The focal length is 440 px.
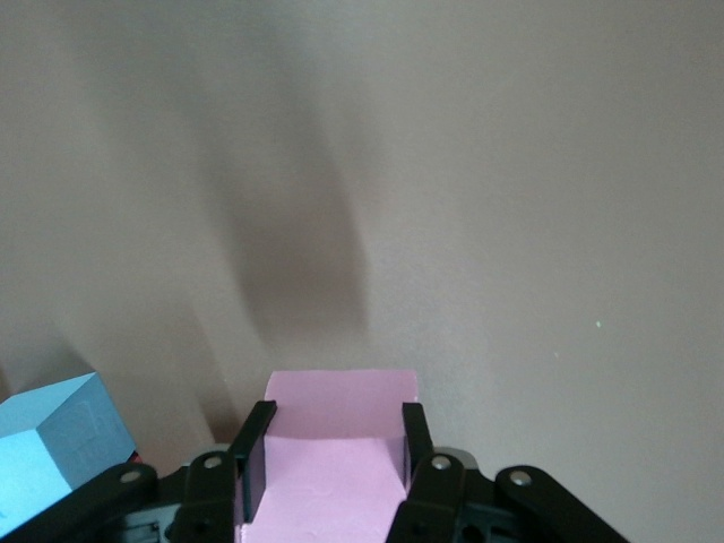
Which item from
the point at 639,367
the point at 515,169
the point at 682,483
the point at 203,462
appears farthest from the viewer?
the point at 682,483

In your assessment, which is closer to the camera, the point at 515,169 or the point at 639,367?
the point at 515,169

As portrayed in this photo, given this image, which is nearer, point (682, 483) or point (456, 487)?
point (456, 487)

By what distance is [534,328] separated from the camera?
0.284m

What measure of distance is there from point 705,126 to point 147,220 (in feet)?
1.076

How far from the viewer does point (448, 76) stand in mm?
238

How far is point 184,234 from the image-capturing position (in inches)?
10.08

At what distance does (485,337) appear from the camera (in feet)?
0.932

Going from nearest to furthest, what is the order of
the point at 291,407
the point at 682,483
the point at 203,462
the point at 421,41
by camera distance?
the point at 203,462 → the point at 291,407 → the point at 421,41 → the point at 682,483

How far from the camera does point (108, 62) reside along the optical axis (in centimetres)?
22.8

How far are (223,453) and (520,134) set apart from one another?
22.3 centimetres

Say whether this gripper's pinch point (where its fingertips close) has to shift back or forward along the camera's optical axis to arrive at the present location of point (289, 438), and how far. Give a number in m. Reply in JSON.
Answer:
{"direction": "back", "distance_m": 0.028}

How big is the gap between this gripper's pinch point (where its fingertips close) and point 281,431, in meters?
0.032

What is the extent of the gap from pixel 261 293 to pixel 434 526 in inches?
7.97

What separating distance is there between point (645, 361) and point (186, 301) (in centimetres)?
30.5

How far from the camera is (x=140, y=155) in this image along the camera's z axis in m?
0.242

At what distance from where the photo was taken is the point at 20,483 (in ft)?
0.758

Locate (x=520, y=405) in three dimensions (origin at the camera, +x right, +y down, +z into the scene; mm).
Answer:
(107, 89, 300)

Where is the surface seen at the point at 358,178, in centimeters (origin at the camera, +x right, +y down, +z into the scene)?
(-0.4, -5.6, 25.1)

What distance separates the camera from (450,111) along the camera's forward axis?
0.798ft

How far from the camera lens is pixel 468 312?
27.9cm

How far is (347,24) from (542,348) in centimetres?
22.8

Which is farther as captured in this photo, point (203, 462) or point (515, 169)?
point (515, 169)

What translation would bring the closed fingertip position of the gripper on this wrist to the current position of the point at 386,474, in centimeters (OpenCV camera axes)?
(1.7, -0.1, -2.9)

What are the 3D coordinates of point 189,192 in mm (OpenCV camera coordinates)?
(-101, -48, 249)

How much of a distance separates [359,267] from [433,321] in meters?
0.060

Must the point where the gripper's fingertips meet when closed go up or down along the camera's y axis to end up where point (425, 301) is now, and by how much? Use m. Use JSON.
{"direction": "up", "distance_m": 0.047}
